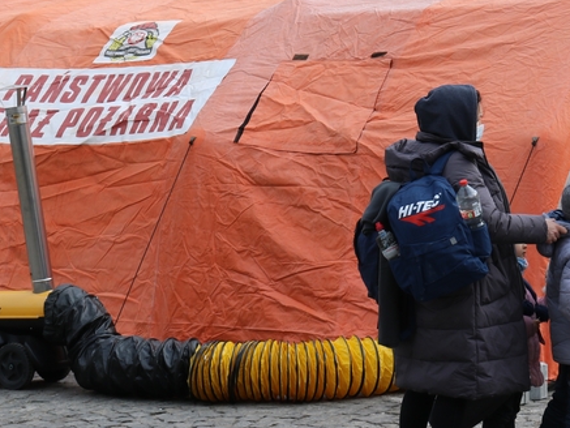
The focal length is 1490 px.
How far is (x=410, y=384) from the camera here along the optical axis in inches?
237

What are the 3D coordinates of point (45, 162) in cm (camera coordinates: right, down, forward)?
(-167, -36, 1037)

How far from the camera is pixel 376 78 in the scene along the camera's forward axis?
959 cm

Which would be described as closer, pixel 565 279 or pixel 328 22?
pixel 565 279

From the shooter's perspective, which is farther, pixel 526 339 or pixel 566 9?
pixel 566 9

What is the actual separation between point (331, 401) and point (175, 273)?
1.63 m

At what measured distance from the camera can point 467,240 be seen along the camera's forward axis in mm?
5817

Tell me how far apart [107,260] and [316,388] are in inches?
89.2

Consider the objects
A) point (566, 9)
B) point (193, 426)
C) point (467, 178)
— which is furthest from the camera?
point (566, 9)

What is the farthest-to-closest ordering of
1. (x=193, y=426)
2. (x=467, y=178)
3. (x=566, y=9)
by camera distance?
(x=566, y=9), (x=193, y=426), (x=467, y=178)

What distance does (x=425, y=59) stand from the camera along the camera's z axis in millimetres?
9520

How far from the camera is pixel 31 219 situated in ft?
31.2

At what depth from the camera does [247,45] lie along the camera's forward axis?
10343 mm

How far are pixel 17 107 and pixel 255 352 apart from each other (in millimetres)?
2399

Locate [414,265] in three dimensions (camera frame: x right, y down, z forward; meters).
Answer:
(0.51, 0.20, 5.86)

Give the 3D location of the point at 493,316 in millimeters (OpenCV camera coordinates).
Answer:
(836, 409, 5983)

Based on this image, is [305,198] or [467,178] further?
[305,198]

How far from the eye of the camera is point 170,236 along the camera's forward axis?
31.4ft

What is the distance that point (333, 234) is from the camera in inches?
357

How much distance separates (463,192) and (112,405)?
10.9 feet

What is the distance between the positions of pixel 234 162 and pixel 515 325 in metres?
3.64

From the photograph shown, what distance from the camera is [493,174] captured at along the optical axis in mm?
6133

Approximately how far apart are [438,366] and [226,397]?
2.65 meters
